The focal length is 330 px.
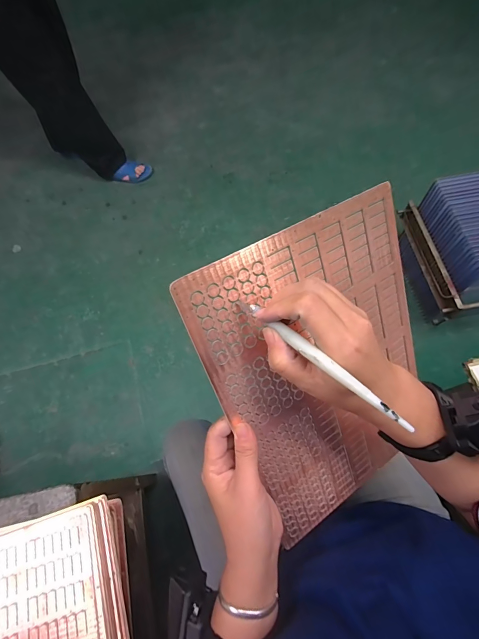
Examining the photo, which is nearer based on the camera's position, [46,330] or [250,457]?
[250,457]

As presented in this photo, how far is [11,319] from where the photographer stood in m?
1.206

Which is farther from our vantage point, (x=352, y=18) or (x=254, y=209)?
(x=352, y=18)

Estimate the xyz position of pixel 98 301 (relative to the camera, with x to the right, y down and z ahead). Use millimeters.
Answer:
(-526, -68, 1229)

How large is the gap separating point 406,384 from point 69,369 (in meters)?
1.124

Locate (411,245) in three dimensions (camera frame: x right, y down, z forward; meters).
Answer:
(0.584, -0.251, 1.115)

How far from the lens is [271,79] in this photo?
5.389 ft

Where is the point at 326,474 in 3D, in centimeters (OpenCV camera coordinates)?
(9.9, 17.6, 37.4)

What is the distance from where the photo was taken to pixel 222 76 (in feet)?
5.558

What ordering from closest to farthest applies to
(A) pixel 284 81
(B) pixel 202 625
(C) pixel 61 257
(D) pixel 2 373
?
(B) pixel 202 625 < (D) pixel 2 373 < (C) pixel 61 257 < (A) pixel 284 81

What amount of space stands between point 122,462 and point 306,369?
946mm

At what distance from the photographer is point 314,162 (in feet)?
4.637

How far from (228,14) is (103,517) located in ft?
7.912

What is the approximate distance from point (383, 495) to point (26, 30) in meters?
1.480

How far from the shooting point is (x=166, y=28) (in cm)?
181.6

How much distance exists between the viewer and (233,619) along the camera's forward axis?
0.283m

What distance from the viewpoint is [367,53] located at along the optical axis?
5.300ft

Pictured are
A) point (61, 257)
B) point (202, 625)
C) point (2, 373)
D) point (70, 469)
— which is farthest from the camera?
point (61, 257)

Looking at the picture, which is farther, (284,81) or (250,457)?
(284,81)

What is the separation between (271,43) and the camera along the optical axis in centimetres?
171.3

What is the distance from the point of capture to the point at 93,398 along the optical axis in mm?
1082

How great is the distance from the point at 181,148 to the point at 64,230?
2.108 ft

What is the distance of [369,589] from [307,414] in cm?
14.5
